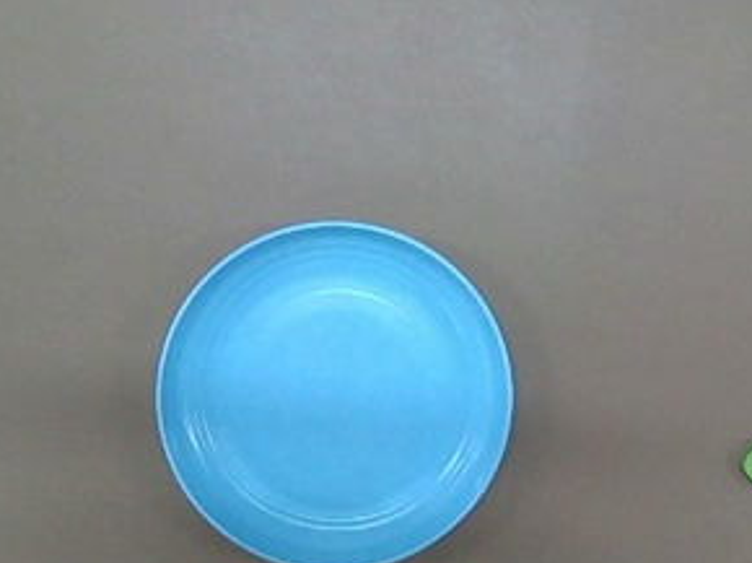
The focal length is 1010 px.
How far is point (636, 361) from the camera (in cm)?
59.1
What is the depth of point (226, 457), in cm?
57.6
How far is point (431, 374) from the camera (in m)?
0.58
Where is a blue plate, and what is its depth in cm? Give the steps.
Location: (335, 395)
Edges: (210, 271), (460, 521)
Apparent size = √((460 − 210)² + (521 − 271)²) = 354 px
Actual size ≈ 19.9 cm
Distance from the camera = focal length × actual size ÷ apparent size = 1010 × 19.9 ÷ 354 = 56.8 cm
